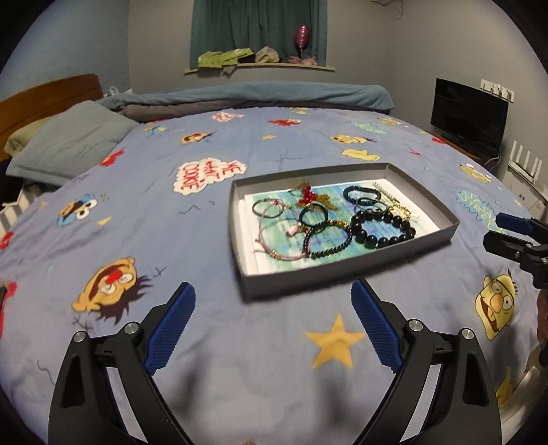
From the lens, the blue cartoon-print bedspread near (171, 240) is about 25.9 cm away.
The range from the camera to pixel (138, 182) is 38.2 cm.
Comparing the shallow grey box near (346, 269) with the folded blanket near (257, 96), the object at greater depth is the folded blanket.
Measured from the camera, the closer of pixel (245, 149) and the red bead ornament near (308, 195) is the red bead ornament near (308, 195).
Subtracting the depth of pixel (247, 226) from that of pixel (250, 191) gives 5.5 cm.
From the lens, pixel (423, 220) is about 26.6 cm away.
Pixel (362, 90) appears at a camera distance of 102.3 cm.
